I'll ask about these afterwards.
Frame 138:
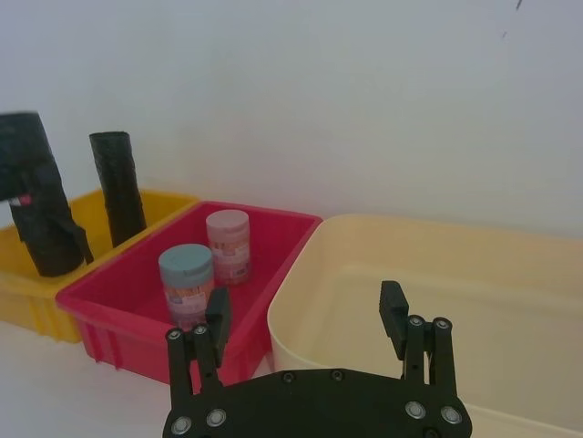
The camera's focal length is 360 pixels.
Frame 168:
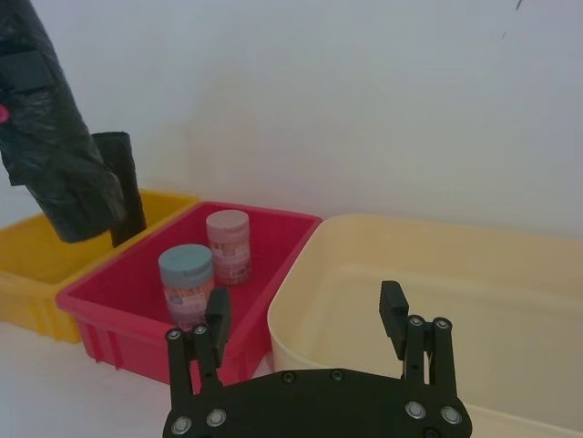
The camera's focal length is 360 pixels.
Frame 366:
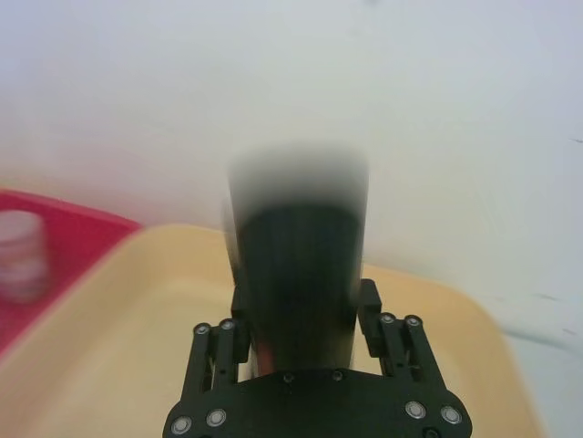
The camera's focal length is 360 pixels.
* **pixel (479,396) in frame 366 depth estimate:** 301 millimeters
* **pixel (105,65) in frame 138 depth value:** 531 millimeters
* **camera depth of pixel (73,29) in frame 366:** 346 millimeters
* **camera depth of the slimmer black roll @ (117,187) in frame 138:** 434 millimeters
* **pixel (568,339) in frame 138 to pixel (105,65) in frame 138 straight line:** 668 millimeters
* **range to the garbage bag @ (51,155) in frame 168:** 214 millimeters
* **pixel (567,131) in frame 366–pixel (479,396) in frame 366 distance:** 227 millimeters
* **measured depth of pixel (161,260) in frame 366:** 375 millimeters
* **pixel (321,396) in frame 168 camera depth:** 108 millimeters
